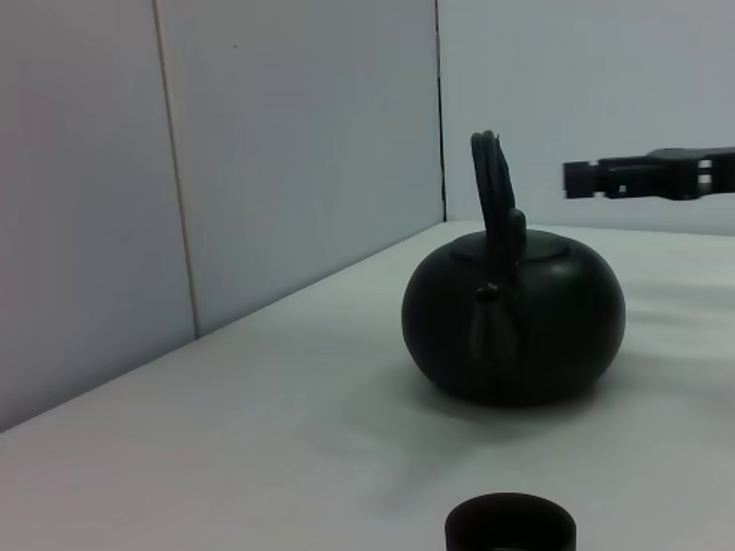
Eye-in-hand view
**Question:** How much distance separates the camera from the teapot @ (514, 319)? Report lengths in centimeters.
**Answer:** The camera is 48.3 centimeters from the teapot @ (514, 319).

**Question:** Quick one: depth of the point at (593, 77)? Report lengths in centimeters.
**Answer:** Estimated at 90.0 centimeters.

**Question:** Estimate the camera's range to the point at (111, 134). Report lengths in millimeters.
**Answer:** Looks like 612 millimeters.

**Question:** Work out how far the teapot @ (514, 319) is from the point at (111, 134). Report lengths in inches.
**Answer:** 11.9 inches or so.

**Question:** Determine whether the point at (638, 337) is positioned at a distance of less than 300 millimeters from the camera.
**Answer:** no

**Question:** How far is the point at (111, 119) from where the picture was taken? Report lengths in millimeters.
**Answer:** 611 millimeters or so.

